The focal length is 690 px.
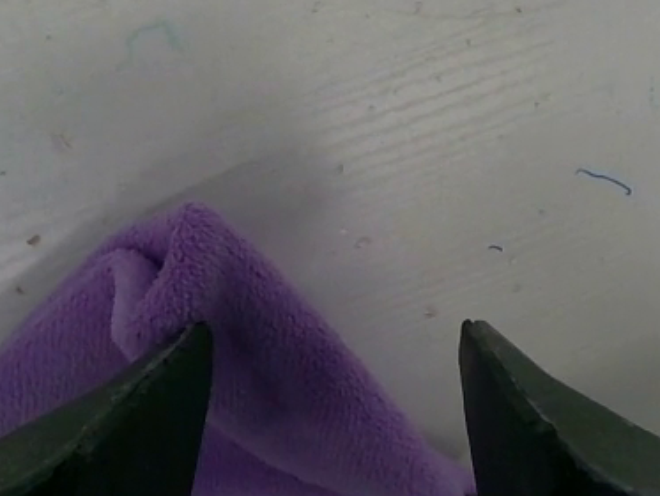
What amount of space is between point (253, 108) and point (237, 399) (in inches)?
3.13

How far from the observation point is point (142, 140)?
0.19 meters

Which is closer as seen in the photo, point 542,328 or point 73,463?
point 73,463

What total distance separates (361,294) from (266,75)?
76mm

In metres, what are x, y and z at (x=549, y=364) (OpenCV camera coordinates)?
(0.081, 0.043, 0.251)

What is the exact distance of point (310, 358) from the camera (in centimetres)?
17.1

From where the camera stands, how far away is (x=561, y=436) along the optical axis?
84 mm

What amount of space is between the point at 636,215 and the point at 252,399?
0.15m

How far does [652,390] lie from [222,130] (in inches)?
7.69

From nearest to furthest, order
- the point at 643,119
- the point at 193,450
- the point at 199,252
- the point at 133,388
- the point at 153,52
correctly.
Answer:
the point at 133,388 → the point at 193,450 → the point at 199,252 → the point at 153,52 → the point at 643,119

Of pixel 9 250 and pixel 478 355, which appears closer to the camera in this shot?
pixel 478 355

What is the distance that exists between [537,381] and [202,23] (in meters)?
0.13

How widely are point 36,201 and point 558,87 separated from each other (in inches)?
6.25

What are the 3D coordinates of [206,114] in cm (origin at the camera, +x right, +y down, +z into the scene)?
(-3.4, -3.7, 19.3)

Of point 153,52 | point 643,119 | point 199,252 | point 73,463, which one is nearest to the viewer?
point 73,463

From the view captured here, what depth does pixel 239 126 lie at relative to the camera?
197 mm

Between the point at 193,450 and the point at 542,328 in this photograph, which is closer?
the point at 193,450

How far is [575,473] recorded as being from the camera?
0.07 meters

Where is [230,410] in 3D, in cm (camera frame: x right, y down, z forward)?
(-2.5, 4.0, 17.7)

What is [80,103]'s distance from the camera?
0.609 feet

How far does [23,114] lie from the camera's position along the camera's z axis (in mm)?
184

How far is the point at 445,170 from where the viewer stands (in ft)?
0.70

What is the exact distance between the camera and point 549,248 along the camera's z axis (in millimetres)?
234
